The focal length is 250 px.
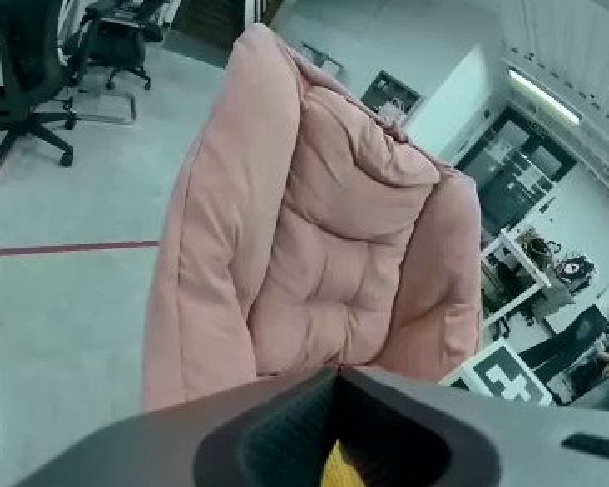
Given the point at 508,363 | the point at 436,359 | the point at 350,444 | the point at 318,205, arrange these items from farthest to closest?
the point at 436,359, the point at 318,205, the point at 508,363, the point at 350,444

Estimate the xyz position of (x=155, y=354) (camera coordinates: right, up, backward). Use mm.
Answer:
(-128, -93, -190)

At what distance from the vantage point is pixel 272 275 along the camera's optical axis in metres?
0.400

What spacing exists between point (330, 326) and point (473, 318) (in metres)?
0.326

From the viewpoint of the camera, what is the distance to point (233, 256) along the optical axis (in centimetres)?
27.5

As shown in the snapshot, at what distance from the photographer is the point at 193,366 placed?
205 millimetres

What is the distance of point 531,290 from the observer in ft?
4.943

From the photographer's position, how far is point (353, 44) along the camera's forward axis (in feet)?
11.047

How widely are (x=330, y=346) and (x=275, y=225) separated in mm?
289

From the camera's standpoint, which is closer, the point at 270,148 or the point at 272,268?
the point at 270,148

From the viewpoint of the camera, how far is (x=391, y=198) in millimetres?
479

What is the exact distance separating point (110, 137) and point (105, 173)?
0.367 meters

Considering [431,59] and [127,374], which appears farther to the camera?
[431,59]

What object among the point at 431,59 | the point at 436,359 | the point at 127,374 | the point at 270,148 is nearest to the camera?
the point at 270,148

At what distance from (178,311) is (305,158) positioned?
278mm

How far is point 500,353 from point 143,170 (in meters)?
1.562

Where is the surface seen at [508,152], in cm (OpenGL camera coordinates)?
(385.5, 180.5, -376.2)

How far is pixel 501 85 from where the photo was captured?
3104 mm

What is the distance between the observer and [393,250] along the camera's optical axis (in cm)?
54.1

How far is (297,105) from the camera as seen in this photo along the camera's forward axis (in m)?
0.331

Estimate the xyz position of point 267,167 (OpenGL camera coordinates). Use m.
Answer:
(-0.045, 0.090, -0.292)

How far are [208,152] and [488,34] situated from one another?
13.465 feet

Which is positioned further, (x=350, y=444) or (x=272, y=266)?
(x=272, y=266)
